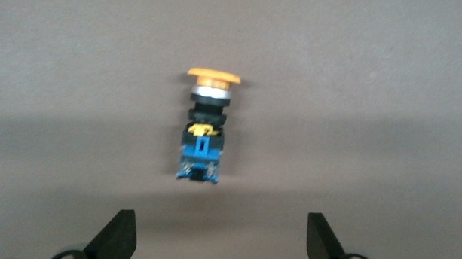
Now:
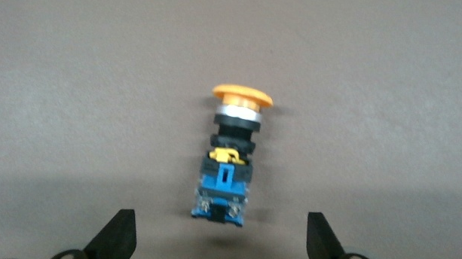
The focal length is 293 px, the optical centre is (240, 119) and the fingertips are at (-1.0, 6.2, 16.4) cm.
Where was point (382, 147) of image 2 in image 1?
[332, 112]
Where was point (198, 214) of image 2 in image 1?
[181, 176]
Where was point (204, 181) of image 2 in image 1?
[185, 150]
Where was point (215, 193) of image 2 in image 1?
[195, 159]
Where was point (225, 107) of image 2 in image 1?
[199, 87]
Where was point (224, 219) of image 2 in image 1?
[203, 178]
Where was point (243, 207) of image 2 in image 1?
[217, 167]
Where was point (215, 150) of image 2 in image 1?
[193, 126]
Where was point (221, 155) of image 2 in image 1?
[198, 130]
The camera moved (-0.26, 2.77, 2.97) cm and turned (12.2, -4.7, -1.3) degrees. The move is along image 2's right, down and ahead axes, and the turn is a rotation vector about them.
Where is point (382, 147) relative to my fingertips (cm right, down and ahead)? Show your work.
Match in image 1: (332, 112)
Lens distortion: small
Without the rotation = (332, 112) rotated by (-12.2, 4.7, 1.3) degrees = (361, 178)
Parallax in y = 178 - 147 = 31 px
Pixels from centre = 178 - 119 = 59 px
Depth = (focal length * move down - pixels from centre * move ahead) / parallax = (293 * 2.77 - 59 * 2.97) / 31 = (811.61 - 175.23) / 31 = 636.38 / 31 = 20.5 cm
Right of the camera = (x - centre x) * depth / focal length = (382 - 240) * 20.5 / 293 = 9.9 cm
Down from the camera = (y - centre y) * depth / focal length = (147 - 119) * 20.5 / 293 = 2.0 cm
Offset = (right, down, depth) - fingertips = (9.9, 2.0, 20.5) - (-1.0, 6.2, 16.4) = (10.9, -4.2, 4.1) cm
Between the fingers? no
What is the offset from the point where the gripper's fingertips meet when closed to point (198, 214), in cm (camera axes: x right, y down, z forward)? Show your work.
Match in image 1: (181, 176)
Lens distortion: small
Without the rotation = (181, 176) rotated by (-12.2, 4.7, 1.3) degrees = (201, 242)
Parallax in y = 242 - 214 = 28 px
Pixels from centre = 242 - 119 = 123 px
Depth = (focal length * move down - pixels from centre * move ahead) / parallax = (293 * 2.77 - 123 * 2.97) / 28 = (811.61 - 365.31) / 28 = 446.3 / 28 = 15.9 cm
Right of the camera = (x - centre x) * depth / focal length = (198 - 240) * 15.9 / 293 = -2.3 cm
Down from the camera = (y - centre y) * depth / focal length = (214 - 119) * 15.9 / 293 = 5.2 cm
Offset = (right, down, depth) - fingertips = (-2.3, 5.2, 15.9) - (-1.0, 6.2, 16.4) = (-1.3, -1.0, -0.5) cm
Between the fingers? maybe
